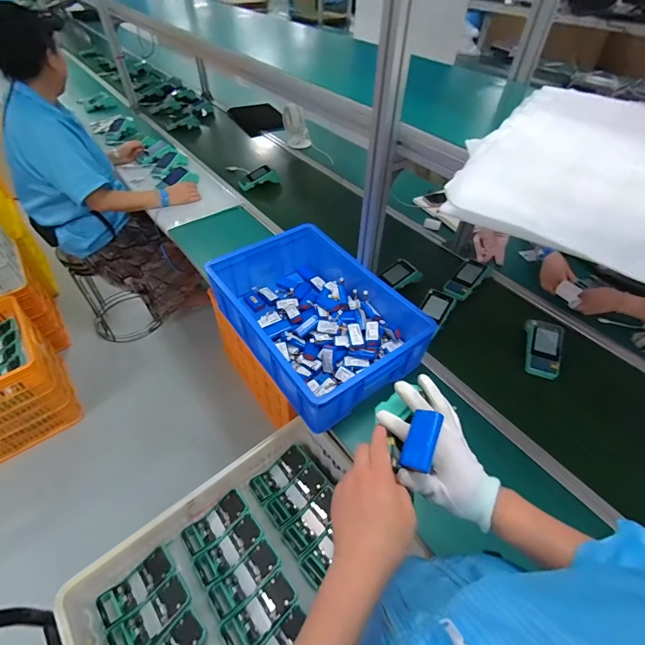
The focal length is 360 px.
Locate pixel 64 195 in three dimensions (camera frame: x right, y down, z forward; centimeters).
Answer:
(-95.1, -47.0, 131.7)

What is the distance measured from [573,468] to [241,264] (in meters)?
0.95

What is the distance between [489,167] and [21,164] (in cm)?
151.8

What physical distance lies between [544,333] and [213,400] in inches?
66.40

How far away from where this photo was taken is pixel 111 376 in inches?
76.03

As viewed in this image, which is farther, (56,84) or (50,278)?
(50,278)

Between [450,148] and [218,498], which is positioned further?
[218,498]

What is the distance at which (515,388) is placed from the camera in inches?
34.80

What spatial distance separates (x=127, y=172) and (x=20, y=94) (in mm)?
429

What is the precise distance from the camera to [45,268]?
2143mm

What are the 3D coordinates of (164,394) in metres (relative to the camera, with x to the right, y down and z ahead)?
(-0.889, 0.407, 2.014)

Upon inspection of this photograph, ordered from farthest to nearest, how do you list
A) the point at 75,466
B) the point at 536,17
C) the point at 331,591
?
the point at 75,466
the point at 536,17
the point at 331,591

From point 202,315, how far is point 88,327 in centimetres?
58.1

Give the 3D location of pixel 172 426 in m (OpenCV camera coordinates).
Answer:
(-0.839, 0.583, 2.000)

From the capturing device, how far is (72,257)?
5.173 ft

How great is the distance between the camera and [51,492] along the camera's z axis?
1645 millimetres

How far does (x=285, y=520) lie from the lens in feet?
3.13

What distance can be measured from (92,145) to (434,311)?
1.39m

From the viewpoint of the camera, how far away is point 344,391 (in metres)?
0.73

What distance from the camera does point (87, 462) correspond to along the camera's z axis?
178.3 cm

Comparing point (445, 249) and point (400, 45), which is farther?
point (445, 249)

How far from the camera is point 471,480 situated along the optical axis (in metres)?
0.42

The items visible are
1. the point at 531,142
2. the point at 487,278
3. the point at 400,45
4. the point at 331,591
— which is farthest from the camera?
the point at 487,278
